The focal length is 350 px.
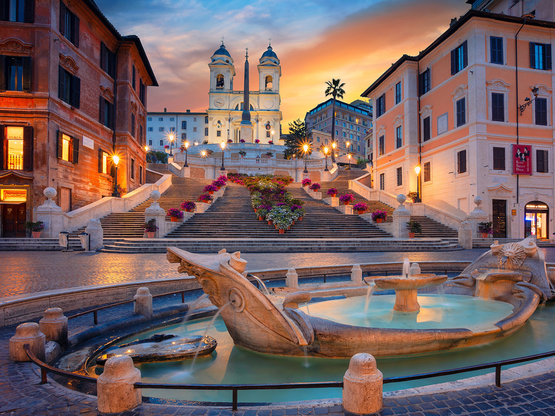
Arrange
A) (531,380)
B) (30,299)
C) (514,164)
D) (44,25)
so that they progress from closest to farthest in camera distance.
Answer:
1. (531,380)
2. (30,299)
3. (44,25)
4. (514,164)

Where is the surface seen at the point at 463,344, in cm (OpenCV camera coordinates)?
(260, 191, 496)

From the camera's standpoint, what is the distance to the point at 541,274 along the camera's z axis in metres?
7.11

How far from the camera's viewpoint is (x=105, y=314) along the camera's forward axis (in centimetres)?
660

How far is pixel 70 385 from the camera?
3.79m

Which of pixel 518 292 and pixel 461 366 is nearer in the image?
pixel 461 366

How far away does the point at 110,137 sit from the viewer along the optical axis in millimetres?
29182

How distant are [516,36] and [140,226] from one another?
2965 centimetres

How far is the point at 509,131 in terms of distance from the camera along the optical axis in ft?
84.0

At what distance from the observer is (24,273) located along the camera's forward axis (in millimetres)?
9575

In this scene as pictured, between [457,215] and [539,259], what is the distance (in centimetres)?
1857

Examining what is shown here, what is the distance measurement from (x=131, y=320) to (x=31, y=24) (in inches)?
936

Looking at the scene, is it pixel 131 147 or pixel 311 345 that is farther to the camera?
pixel 131 147

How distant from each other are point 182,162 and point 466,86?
31952 millimetres

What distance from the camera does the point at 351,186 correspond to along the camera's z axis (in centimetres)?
3425

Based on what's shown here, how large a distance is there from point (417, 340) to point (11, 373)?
4.73m

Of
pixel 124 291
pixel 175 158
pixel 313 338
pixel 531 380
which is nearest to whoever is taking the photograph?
pixel 531 380

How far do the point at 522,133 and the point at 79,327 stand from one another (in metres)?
30.1

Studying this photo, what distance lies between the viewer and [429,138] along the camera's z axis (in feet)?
99.5

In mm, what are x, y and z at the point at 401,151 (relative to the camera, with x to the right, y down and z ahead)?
(11463, -5228, 32786)

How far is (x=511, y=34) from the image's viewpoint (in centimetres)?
2618

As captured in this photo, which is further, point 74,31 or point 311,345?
point 74,31

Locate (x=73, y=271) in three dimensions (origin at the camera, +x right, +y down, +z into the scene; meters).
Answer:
(-6.00, 1.86, 10.26)
